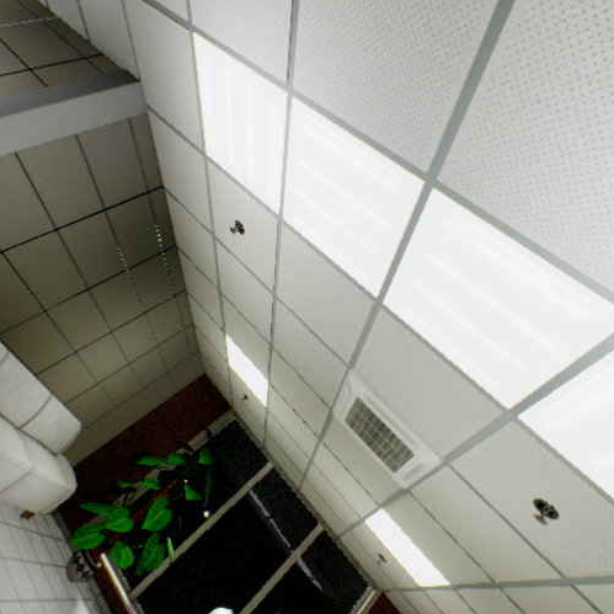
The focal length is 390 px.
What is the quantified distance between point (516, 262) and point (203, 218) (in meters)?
3.22

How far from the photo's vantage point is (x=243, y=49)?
2255 mm

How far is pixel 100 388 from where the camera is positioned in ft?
20.8

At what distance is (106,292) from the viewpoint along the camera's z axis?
5036 mm

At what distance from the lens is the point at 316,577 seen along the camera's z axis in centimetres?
703

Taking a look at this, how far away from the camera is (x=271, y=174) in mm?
2743

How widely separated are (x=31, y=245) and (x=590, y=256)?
14.9ft

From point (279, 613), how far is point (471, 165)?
7548 millimetres

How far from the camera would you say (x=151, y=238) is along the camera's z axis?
4934mm

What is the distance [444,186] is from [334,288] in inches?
51.8

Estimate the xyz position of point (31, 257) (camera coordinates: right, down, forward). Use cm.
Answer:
(-278, -51, 400)

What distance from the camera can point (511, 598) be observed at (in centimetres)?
355

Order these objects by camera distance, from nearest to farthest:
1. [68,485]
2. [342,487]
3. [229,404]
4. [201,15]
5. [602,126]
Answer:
[602,126] < [201,15] < [342,487] < [68,485] < [229,404]

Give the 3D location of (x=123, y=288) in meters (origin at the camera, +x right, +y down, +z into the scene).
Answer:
(-2.40, -0.26, 5.20)

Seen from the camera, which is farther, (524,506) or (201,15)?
(524,506)

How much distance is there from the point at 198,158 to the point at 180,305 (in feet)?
10.9

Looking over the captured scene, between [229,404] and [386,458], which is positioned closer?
[386,458]

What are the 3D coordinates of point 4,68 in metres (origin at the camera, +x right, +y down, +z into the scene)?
(-2.74, -2.16, 3.43)

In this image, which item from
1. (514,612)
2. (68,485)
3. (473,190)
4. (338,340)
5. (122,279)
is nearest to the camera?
(473,190)

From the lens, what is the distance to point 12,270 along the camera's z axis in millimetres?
3956

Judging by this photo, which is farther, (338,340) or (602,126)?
(338,340)

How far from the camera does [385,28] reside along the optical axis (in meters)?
1.55

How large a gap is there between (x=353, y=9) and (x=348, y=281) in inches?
63.0
